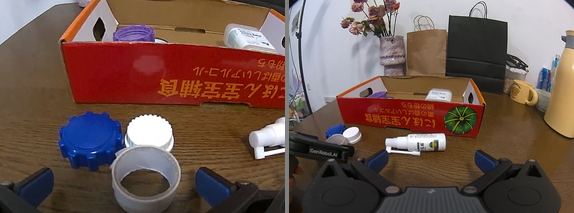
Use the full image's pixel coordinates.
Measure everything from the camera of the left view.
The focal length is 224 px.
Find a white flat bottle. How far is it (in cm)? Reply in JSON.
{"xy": [248, 36], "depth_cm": 27.4}
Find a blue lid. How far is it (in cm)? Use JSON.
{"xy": [90, 143], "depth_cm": 17.3}
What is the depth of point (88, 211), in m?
0.148
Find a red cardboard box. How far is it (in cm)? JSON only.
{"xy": [186, 74], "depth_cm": 20.0}
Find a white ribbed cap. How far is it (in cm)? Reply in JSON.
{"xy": [150, 132], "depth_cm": 18.2}
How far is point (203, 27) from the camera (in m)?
0.388
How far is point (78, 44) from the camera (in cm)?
18.7
